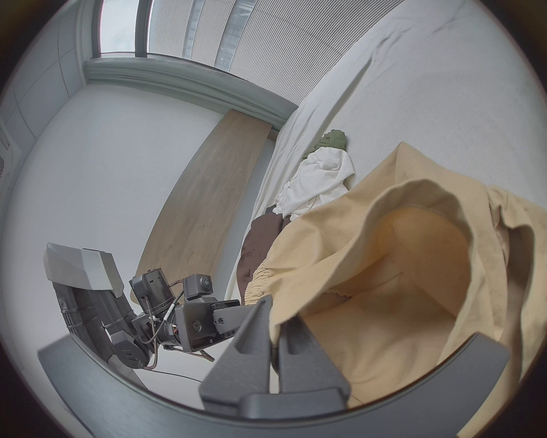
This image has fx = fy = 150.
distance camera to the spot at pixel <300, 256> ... 14 cm
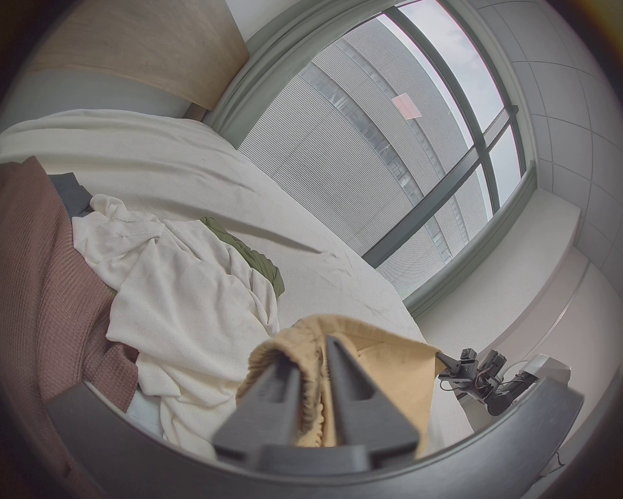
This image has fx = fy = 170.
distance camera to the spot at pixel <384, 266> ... 149 cm
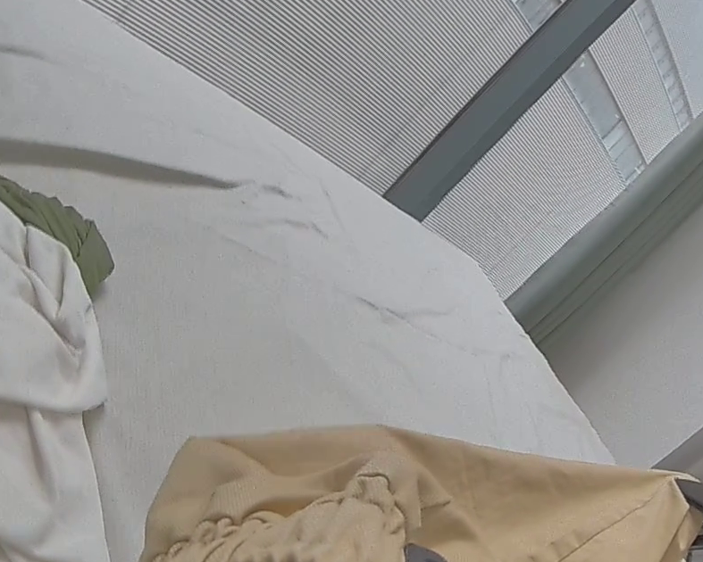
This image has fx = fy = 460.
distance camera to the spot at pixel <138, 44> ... 82 cm
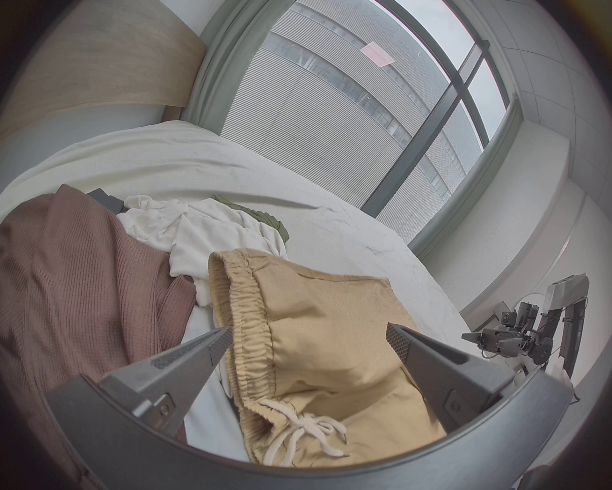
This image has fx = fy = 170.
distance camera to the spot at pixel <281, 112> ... 90 cm
